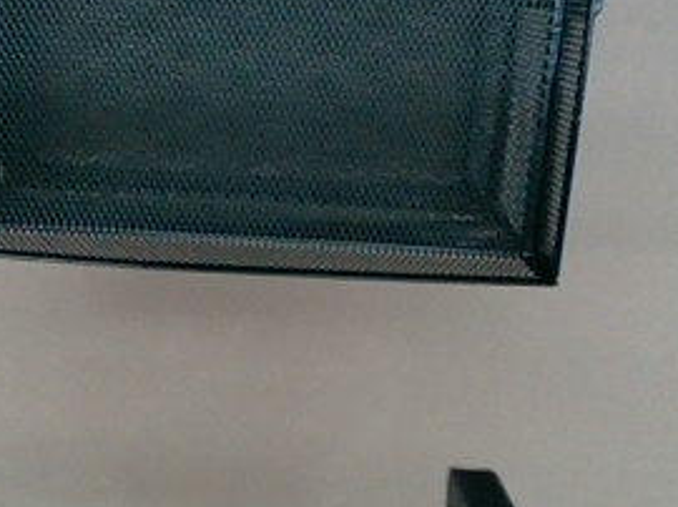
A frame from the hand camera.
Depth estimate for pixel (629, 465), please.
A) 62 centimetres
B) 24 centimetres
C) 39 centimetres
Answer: A
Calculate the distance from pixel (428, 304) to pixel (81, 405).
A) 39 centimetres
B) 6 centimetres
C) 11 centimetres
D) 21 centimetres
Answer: D
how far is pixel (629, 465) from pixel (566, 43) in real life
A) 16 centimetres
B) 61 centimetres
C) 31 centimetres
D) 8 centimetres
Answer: C
